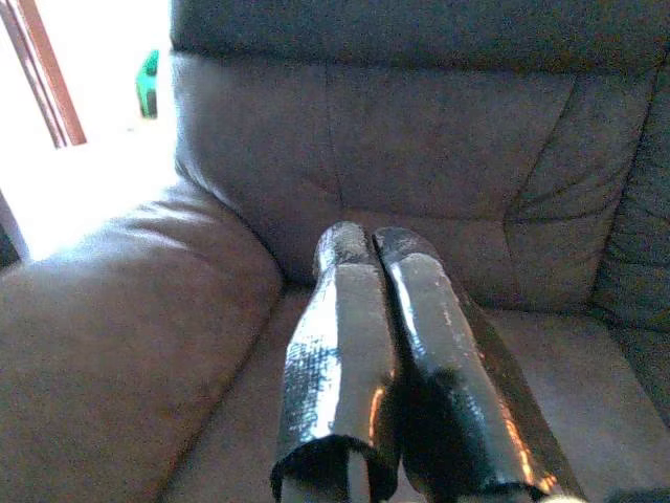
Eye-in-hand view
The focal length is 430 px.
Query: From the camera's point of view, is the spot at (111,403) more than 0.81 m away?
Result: no
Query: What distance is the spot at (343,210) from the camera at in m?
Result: About 0.586 m from the camera.
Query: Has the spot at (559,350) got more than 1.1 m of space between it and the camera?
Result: no
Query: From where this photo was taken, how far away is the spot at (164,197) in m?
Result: Somewhere near 0.615 m.
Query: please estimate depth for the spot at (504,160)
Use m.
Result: Somewhere near 0.537 m.
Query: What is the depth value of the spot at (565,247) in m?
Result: 0.561 m.
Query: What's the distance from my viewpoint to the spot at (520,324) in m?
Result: I'd say 0.565 m.
